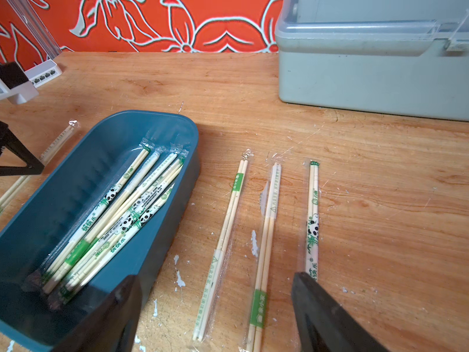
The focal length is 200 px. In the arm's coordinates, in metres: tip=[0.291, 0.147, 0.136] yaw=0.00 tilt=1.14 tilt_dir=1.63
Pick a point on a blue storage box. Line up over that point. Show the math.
Blue storage box: at (15, 311)
Going straight down, the gripper lands at: (235, 312)
Gap right in the image: about -0.198 m
Gap up in the image: about -0.002 m
Image right, in the arm's axes = (cos(yaw), sin(yaw)) = (cos(0.00), sin(0.00)) = (1.000, 0.000)
Image up, in the arm's axes = (-sin(yaw), cos(yaw)) = (0.000, 1.000)
Move = gap right * image right + gap up * image up = -0.198 * (1.000, 0.000) + (-0.002) * (0.000, 1.000) = (-0.198, -0.002) m
Goal = tip + move = (0.291, 0.147) + (-0.198, -0.002) = (0.093, 0.145) m
Distance to move = sqrt((-0.198)^2 + (-0.002)^2) = 0.198 m
Already lined up (within 0.02 m)? 0.198 >= 0.02, so no
